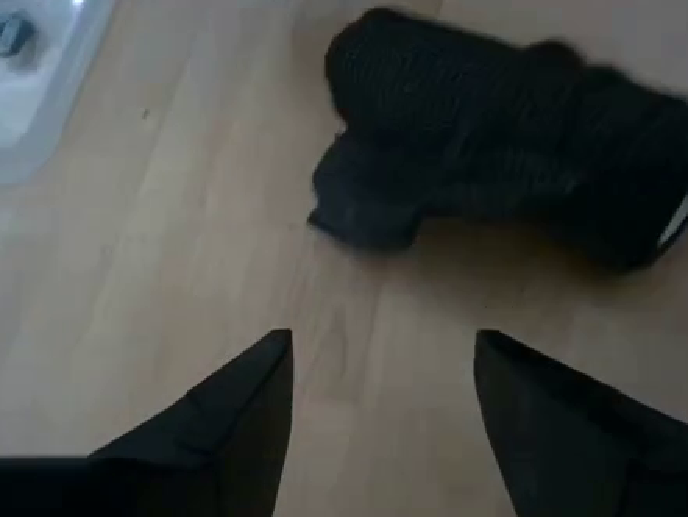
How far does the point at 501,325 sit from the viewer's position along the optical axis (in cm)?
14.6

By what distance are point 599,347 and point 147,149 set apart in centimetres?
21.3

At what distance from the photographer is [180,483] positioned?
0.049m

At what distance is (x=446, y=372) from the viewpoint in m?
0.147

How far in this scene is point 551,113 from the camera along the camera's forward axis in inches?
4.96

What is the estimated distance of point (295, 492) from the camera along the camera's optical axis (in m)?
0.151

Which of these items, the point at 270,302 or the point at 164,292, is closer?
the point at 270,302

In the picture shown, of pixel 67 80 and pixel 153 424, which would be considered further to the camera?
pixel 67 80

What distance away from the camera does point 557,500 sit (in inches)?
2.90

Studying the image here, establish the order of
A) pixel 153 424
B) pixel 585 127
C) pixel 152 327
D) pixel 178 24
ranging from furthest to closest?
pixel 178 24 → pixel 152 327 → pixel 585 127 → pixel 153 424

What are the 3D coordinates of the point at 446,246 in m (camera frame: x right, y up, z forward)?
(0.033, 0.004, 0.163)

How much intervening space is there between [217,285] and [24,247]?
0.132 meters

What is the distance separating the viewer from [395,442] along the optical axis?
145mm

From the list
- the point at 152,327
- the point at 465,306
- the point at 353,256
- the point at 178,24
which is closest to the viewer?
the point at 465,306

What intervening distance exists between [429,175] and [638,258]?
0.057m

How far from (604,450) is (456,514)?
0.267 feet

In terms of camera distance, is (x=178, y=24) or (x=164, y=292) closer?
(x=164, y=292)

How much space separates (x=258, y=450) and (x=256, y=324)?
10.4cm

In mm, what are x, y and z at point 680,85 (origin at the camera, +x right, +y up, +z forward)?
(101, 52, 152)

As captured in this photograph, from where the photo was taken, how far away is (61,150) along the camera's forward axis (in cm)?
27.7

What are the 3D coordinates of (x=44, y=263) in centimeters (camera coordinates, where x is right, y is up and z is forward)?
(-14.7, -0.2, 24.5)

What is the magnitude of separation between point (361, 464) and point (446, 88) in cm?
10.9

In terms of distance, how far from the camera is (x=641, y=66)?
0.159 metres
